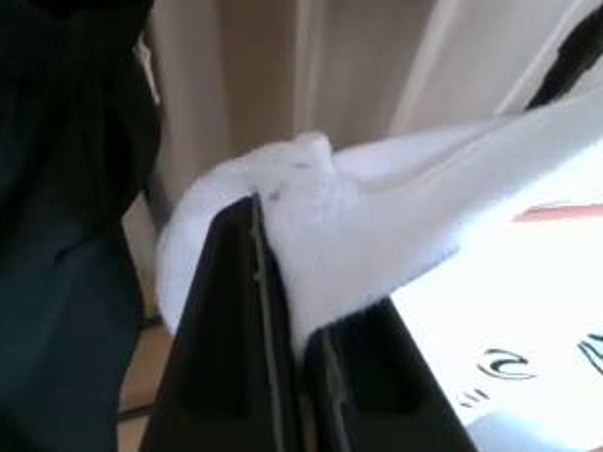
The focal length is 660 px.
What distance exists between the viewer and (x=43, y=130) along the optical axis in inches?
12.12

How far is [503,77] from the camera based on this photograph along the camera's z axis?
103.5 centimetres

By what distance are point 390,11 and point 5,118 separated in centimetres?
62.0

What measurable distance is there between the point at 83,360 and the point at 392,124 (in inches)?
28.54

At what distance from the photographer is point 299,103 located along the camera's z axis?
962mm

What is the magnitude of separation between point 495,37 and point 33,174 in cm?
77.2

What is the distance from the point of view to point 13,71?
0.940 feet

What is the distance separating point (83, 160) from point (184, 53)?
45.2 cm

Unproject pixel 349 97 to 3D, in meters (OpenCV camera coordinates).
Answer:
(0.068, -0.187, 0.982)

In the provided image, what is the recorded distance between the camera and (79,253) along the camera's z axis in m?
0.340

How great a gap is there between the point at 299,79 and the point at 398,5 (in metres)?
0.164

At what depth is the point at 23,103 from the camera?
0.966 ft

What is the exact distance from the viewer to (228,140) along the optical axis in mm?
1001

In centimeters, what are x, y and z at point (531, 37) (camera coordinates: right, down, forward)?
(31.3, -26.0, 95.1)

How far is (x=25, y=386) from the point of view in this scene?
1.203 feet

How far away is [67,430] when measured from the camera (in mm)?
449

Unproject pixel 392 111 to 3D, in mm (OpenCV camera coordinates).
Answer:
(138, -177, 1050)

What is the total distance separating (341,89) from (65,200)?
694 mm
